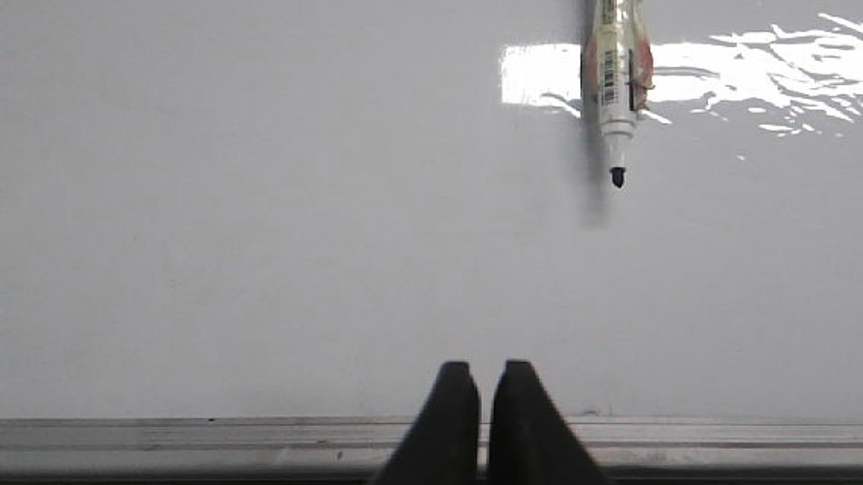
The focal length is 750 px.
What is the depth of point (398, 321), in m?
0.295
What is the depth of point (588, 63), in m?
0.324
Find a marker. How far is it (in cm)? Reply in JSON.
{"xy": [616, 53], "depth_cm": 30.9}
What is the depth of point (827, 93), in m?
0.332
